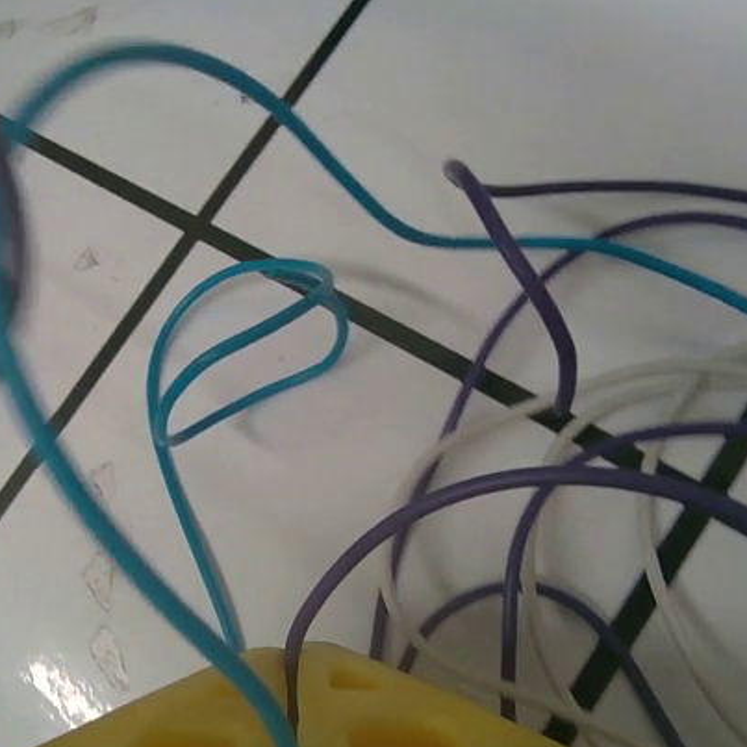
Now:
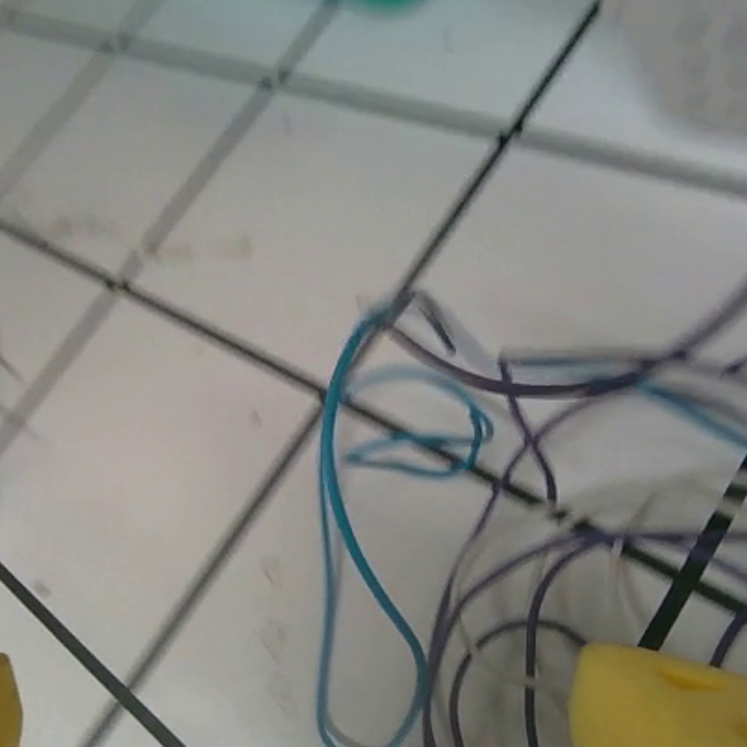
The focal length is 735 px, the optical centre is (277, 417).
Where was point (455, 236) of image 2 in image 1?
out of view
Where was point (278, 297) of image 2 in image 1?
[134, 90]
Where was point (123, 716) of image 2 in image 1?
out of view
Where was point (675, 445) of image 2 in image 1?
[700, 297]
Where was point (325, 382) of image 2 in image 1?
[192, 208]
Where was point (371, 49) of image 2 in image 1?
out of view
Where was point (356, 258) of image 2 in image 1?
[246, 33]
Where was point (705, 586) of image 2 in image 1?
[738, 506]
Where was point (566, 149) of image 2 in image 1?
out of view
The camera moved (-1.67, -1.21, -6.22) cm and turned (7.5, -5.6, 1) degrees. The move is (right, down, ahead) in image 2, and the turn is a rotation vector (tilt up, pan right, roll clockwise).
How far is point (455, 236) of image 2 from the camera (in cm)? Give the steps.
Match in image 1: out of view, so can't triangulate
Depth by eye ≈ 21.7 cm
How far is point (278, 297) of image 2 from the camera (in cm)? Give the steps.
Match in image 1: (134, 90)
Lens distortion: small
Corrected for the turn = (134, 90) rotated by (-7.5, 5.6, -1) degrees = (208, 205)
Disparity in y = 205 - 297 = -92 px
Pixels from centre = 205 - 417 = -212 px
Depth = (focal length * move down - pixels from centre * move ahead) / disparity = (735 * (-1.21) - (-212) * (-6.22)) / (-92) = (-889.35 - 1318.64) / (-92) = -2207.99 / (-92) = 24.0 cm
